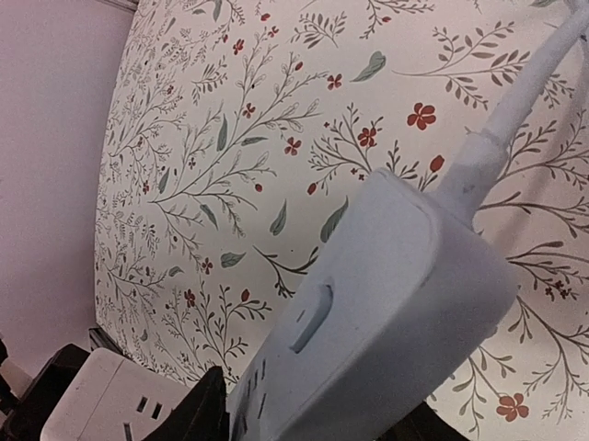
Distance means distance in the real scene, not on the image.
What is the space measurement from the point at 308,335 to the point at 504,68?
16.6 cm

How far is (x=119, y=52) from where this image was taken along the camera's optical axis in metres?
0.553

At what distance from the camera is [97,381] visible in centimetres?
9.5

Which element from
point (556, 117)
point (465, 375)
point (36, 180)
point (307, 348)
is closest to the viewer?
point (307, 348)

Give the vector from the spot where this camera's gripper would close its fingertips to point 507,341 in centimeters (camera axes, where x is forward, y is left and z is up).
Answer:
(3.2, -10.5, -0.9)

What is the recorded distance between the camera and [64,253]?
1.611ft

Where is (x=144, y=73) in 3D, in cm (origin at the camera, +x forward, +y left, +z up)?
(41.5, 23.7, 22.7)

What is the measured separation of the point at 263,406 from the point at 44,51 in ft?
2.327

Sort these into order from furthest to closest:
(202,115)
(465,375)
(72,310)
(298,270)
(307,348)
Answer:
(72,310), (202,115), (298,270), (465,375), (307,348)

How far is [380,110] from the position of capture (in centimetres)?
17.8

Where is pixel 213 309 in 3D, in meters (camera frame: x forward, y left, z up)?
(0.265, 0.073, -0.080)

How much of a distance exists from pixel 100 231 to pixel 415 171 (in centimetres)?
52.1

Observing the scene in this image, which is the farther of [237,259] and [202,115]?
[202,115]

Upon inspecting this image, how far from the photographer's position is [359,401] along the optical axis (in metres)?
0.055

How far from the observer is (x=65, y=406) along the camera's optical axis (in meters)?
0.079

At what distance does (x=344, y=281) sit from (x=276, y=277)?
158 millimetres

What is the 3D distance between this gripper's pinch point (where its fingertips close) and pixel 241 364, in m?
0.170

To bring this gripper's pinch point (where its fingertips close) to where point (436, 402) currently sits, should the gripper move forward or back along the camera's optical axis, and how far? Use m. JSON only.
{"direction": "forward", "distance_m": 0.051}

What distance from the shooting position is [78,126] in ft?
1.650

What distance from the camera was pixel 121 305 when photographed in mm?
408

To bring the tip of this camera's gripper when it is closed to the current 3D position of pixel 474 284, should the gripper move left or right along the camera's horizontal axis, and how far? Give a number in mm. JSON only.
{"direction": "right", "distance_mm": 30}

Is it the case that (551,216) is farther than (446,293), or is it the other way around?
(551,216)

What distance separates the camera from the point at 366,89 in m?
0.184

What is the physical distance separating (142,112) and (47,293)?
0.394 m

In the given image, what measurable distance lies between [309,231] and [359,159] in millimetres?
57

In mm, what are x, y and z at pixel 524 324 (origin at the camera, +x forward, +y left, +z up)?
(121, -113, -52)
